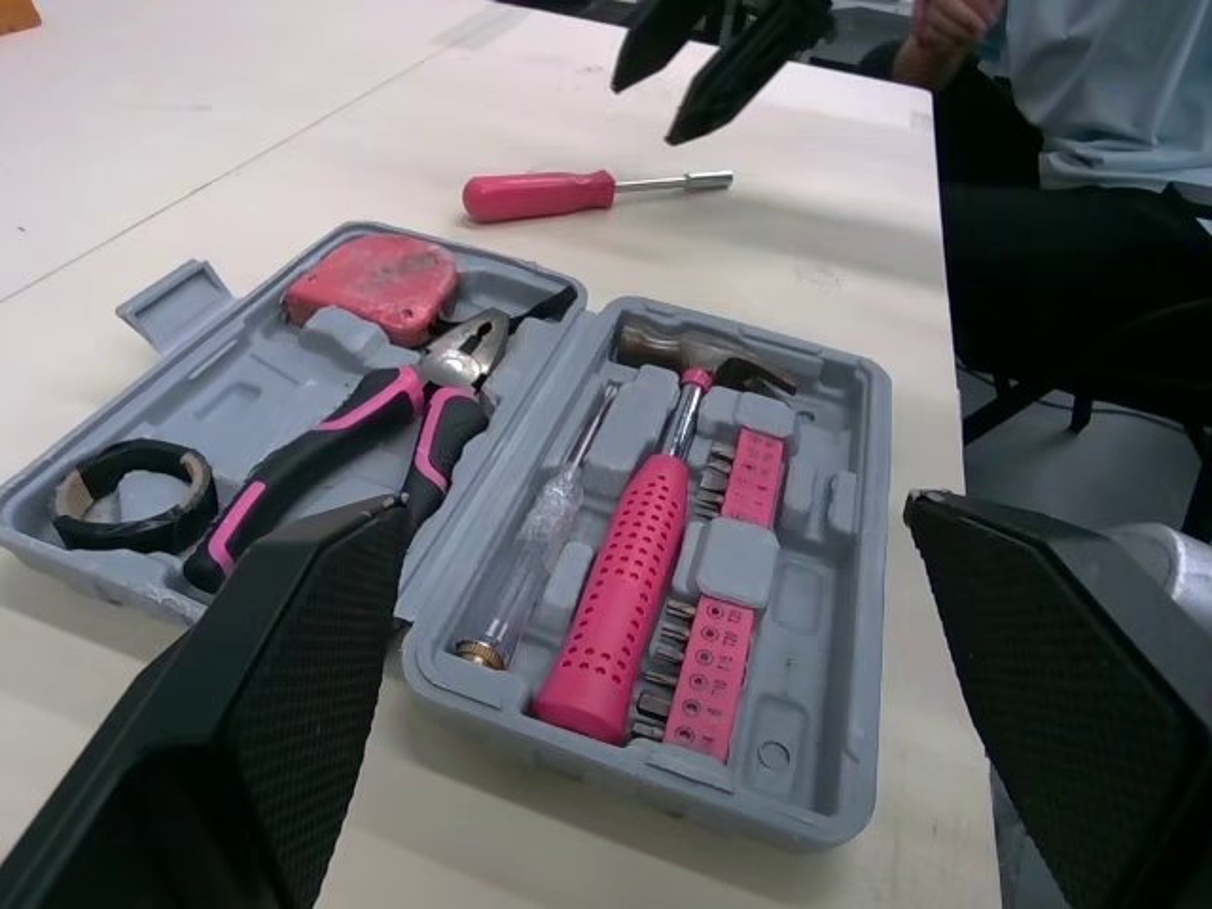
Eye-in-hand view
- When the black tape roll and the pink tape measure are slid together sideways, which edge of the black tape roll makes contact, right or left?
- Right.
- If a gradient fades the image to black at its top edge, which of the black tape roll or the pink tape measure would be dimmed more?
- The pink tape measure.
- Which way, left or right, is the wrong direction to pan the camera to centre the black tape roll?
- Right.
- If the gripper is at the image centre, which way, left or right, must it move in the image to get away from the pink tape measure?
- Right.
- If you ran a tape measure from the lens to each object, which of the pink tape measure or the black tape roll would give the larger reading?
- The pink tape measure.
